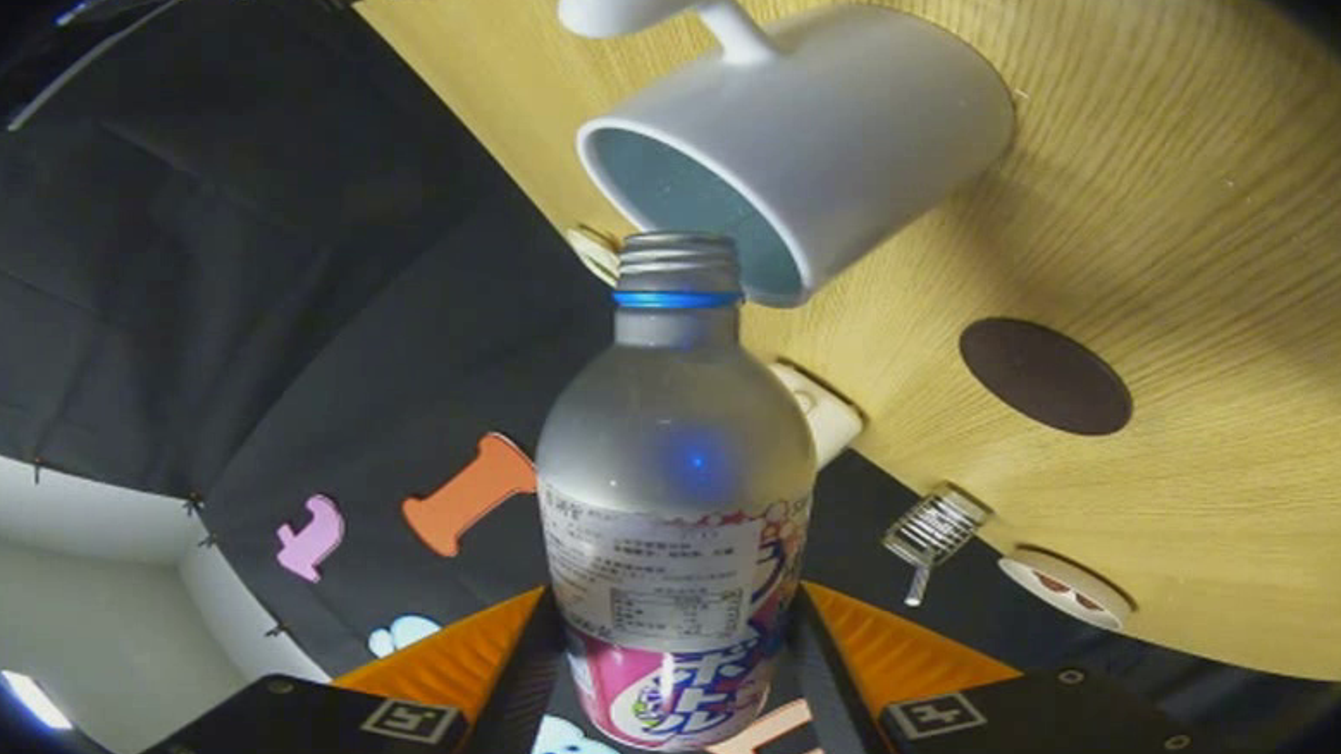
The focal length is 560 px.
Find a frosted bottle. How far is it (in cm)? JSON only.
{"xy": [679, 482], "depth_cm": 10.0}
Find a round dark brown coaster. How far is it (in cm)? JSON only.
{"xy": [1045, 376], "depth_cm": 19.0}
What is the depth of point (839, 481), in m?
0.735
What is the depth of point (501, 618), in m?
0.120
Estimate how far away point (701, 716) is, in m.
0.119
